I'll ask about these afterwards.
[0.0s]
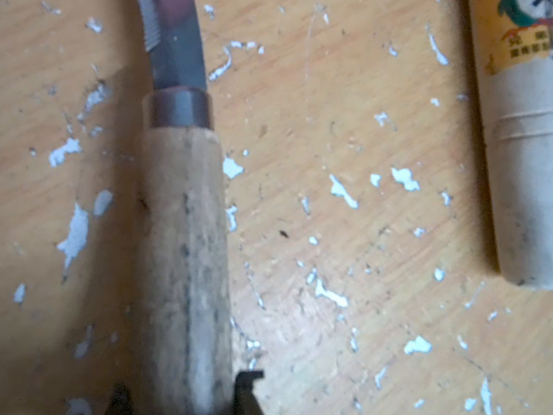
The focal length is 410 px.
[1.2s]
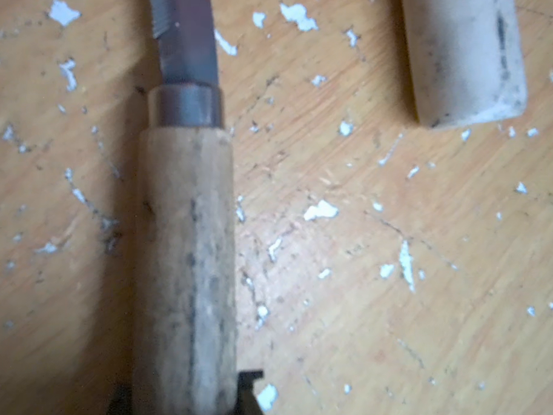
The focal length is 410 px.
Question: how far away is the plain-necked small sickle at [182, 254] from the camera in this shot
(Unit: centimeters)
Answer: The depth is 8.0 centimetres.

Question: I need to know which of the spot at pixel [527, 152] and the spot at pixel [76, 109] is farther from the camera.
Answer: That's the spot at pixel [527, 152].

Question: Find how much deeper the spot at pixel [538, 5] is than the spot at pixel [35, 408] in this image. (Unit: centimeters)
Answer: By about 7.3 centimetres.

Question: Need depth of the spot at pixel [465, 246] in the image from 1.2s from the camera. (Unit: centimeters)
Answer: Around 14.6 centimetres.

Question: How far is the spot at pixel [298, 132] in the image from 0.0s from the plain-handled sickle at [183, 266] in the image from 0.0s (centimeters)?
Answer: Best guess: 6.1 centimetres.

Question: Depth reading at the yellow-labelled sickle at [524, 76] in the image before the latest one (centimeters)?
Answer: About 14.9 centimetres from the camera.

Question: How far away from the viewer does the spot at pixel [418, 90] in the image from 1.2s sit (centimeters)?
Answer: Estimated at 12.4 centimetres.

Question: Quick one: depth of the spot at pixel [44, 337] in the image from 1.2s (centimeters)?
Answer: About 8.4 centimetres.

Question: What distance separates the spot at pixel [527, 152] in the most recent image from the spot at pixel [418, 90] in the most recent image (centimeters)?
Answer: Looks like 5.6 centimetres.

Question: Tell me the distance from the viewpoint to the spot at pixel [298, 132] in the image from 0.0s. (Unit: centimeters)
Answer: 12.8 centimetres from the camera.

